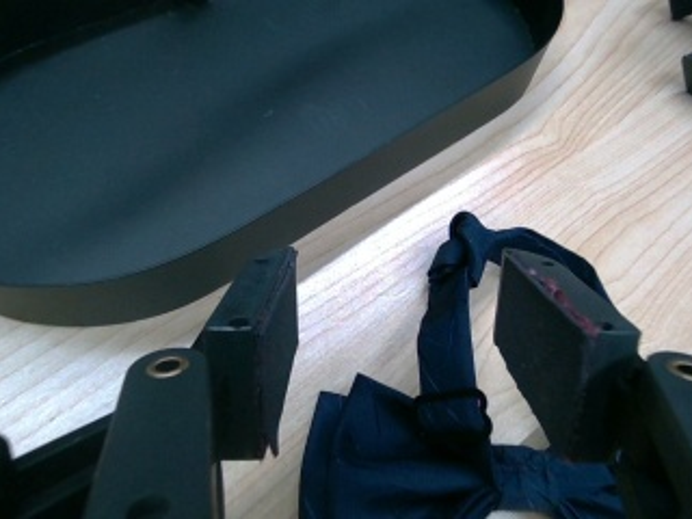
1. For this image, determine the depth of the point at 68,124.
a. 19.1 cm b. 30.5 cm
a
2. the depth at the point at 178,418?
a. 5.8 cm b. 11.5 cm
a
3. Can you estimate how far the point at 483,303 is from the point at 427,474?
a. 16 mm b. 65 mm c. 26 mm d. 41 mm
b
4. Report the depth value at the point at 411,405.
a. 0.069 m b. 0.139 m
b
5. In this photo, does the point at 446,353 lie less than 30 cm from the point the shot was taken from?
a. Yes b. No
a
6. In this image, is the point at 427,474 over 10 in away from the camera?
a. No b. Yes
a
